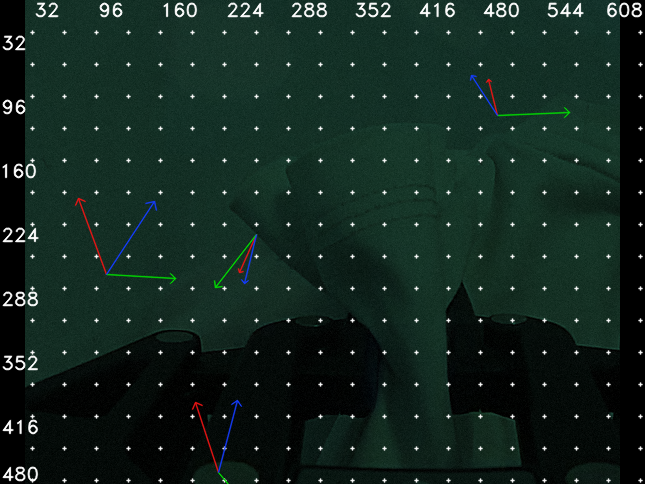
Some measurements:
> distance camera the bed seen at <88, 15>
around 26.6cm
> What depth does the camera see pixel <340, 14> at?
around 34.7cm
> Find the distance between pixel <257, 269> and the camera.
around 23.1cm
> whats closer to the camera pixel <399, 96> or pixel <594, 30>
pixel <399, 96>
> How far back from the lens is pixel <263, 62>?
around 29.6cm
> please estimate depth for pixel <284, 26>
around 32.0cm
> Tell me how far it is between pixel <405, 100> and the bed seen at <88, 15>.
around 16.7cm
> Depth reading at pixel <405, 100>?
around 32.5cm
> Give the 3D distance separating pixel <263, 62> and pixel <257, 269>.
around 11.5cm
